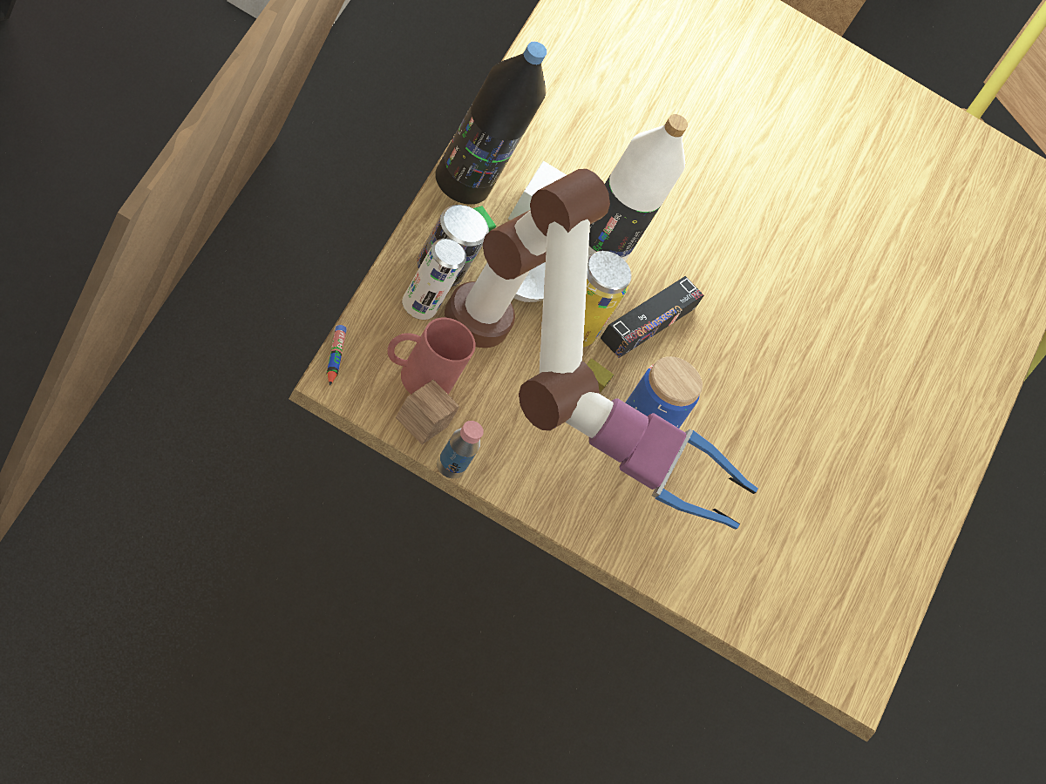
Q: Next, the distance between the marker at (336, 353) and the can at (434, 279). Measure in metres.
A: 0.2 m
Q: Distance from the point at (689, 404) to the cube at (427, 411) in metres?
A: 0.4 m
Q: For this image, determine the depth of the point at (624, 354). Measure in metres.
A: 5.3 m
